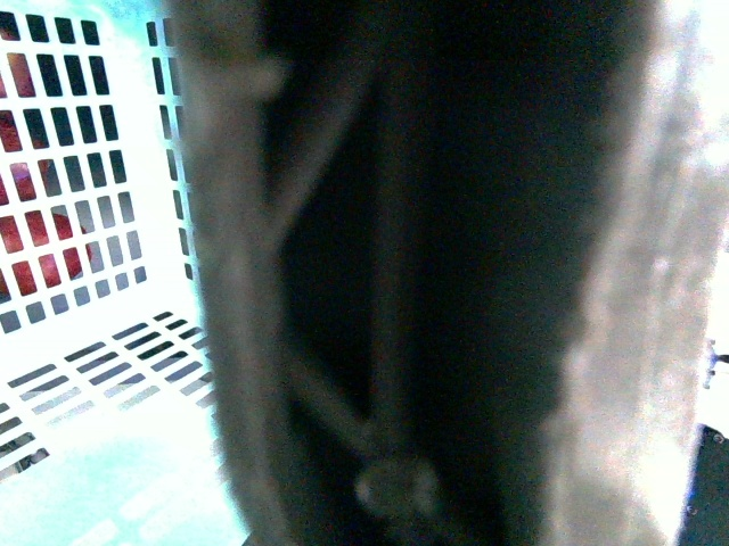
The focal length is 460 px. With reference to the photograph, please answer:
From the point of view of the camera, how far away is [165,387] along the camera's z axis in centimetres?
25.6
